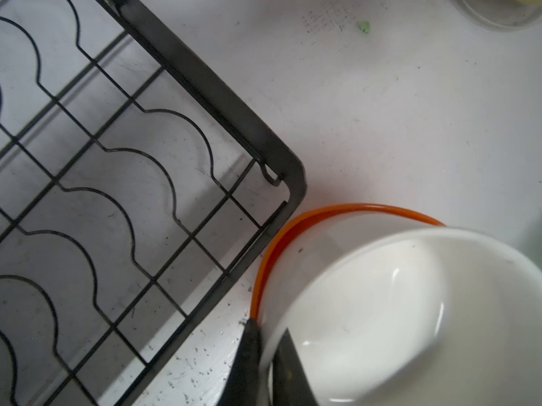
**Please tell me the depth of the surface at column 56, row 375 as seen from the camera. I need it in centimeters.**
15.3 cm from the camera.

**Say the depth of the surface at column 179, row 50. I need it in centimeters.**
That's 12.1 cm.

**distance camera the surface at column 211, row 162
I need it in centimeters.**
Depth: 16.9 cm.

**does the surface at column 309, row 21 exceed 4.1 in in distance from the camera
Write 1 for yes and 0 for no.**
1

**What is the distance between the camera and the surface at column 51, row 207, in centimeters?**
15.2 cm or so.

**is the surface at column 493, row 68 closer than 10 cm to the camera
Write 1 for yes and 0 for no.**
0

